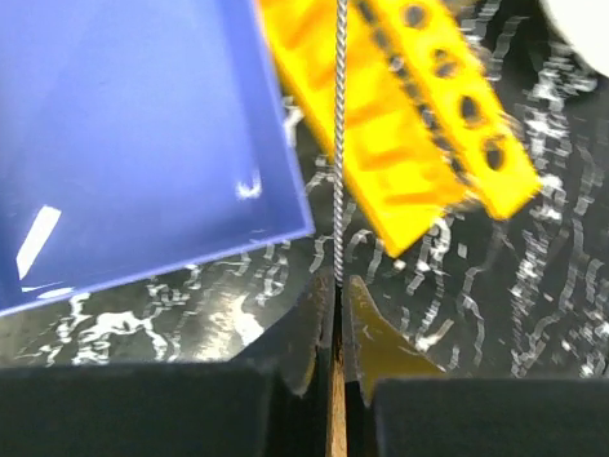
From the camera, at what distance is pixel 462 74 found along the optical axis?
29.2 centimetres

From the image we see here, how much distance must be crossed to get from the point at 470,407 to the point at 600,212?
492 mm

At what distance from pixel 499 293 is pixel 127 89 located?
1.046 feet

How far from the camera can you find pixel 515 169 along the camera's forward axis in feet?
0.990

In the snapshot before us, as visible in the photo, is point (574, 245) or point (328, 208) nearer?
point (328, 208)

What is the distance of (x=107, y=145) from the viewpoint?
0.307 m

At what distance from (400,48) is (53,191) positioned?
21.5cm

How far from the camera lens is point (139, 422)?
1.32 inches

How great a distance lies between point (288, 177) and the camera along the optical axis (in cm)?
28.2

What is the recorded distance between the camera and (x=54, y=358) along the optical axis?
0.300m

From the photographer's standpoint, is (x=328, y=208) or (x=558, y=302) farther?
(x=558, y=302)

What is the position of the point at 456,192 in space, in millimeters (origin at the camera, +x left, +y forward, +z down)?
(-96, 310, -22)

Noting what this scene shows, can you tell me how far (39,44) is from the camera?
0.973ft

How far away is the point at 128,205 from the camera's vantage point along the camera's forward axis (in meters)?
0.311

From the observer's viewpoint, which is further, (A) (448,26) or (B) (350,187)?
(B) (350,187)

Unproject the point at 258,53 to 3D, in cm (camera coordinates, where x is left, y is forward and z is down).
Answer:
(2.5, 27.6, -9.6)

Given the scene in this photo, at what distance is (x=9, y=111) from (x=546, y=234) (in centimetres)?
40.8
